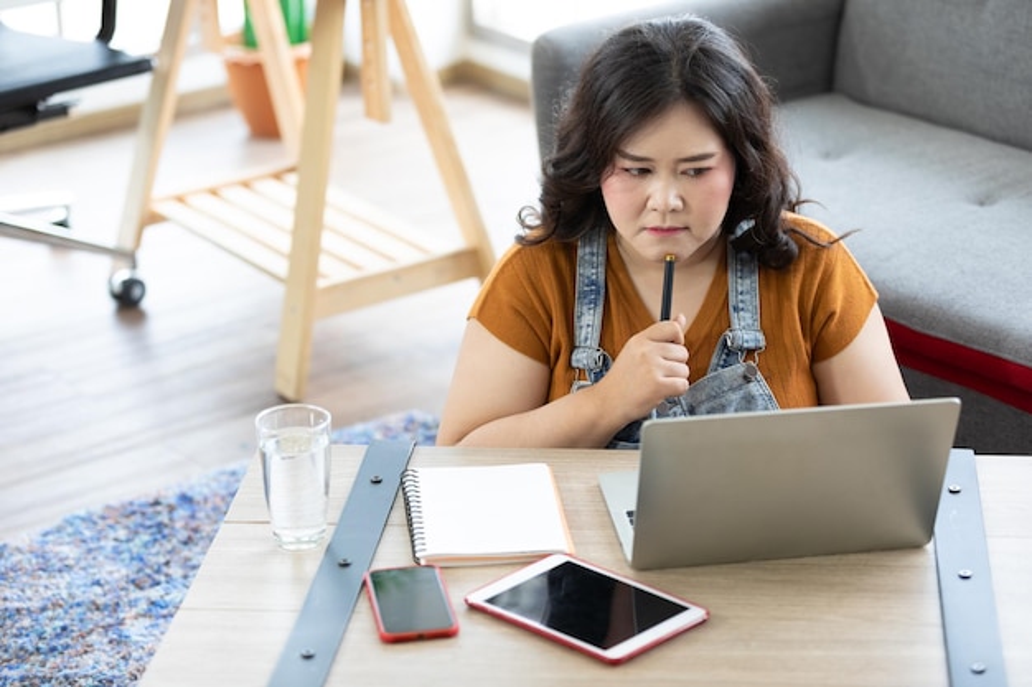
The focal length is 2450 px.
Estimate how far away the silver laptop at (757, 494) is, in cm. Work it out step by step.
Edges: (602, 496), (947, 469)
Actual size across the view ≈ 34.7 cm
Size in pixels = √((947 − 602)² + (496 − 469)²) = 346 px
Distance = focal length × actual size / size in pixels = 2450 × 34.7 / 346 = 245.7 cm
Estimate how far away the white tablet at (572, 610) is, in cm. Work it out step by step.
Edges: (465, 599), (707, 617)
Actual size across the view ≈ 24.2 cm
Size in pixels = √((707 − 465)² + (617 − 599)²) = 243 px
Distance = focal length × actual size / size in pixels = 2450 × 24.2 / 243 = 244.0 cm
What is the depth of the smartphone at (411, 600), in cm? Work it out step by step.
Edges: (370, 604), (451, 605)
Actual size across the view ≈ 8.1 cm
Size in pixels = √((451 − 370)² + (605 − 604)²) = 81 px
Distance = focal length × actual size / size in pixels = 2450 × 8.1 / 81 = 245.0 cm
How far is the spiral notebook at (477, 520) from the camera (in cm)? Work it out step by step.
Edges: (405, 516), (563, 509)
Actual size across the view ≈ 16.9 cm
Size in pixels = √((563 − 405)² + (516 − 509)²) = 158 px
Distance = focal length × actual size / size in pixels = 2450 × 16.9 / 158 = 262.1 cm
